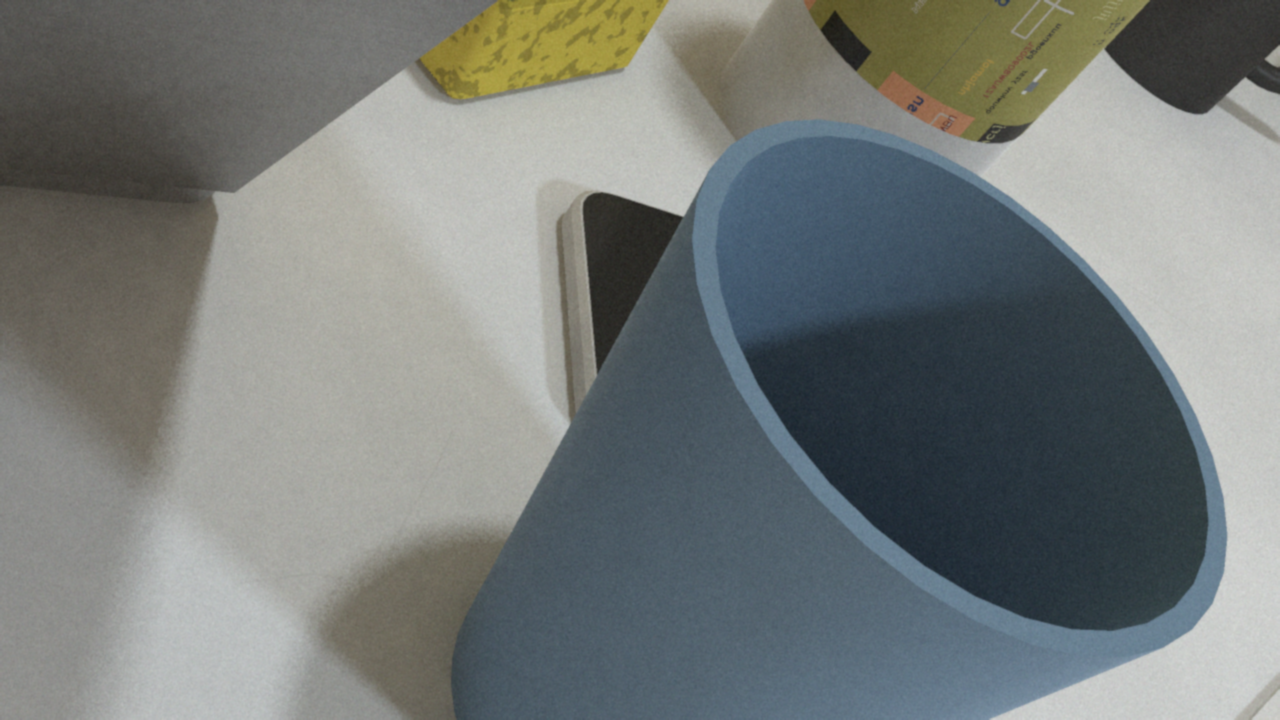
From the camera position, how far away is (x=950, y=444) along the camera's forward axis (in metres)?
0.201

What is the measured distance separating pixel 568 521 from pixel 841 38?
7.52 inches

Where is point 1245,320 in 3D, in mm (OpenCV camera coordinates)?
(204, -13, 437)

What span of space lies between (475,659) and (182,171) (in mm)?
100

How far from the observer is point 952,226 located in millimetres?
188

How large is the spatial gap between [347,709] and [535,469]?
0.063 metres

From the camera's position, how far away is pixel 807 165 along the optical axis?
0.175m

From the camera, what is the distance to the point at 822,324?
201 millimetres

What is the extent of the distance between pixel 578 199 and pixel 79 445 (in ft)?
0.409

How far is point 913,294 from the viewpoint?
195mm

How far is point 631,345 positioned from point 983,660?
0.178 feet

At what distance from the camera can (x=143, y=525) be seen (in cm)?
20.4

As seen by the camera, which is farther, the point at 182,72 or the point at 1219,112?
the point at 1219,112

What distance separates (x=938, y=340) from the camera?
198mm

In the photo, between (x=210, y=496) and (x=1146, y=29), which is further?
(x=1146, y=29)

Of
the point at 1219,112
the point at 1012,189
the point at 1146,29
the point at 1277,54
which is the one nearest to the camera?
the point at 1012,189

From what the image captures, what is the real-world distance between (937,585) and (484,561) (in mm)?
117

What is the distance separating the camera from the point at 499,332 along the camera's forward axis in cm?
26.6

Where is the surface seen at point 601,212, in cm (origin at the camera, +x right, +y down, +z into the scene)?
(-0.9, -3.3, 29.2)

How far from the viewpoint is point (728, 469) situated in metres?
0.137

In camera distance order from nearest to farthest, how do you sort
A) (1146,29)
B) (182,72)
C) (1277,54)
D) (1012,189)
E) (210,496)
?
1. (182,72)
2. (210,496)
3. (1012,189)
4. (1146,29)
5. (1277,54)

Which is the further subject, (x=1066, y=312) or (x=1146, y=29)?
(x=1146, y=29)

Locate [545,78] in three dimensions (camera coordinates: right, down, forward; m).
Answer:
(-0.023, -0.069, 0.320)
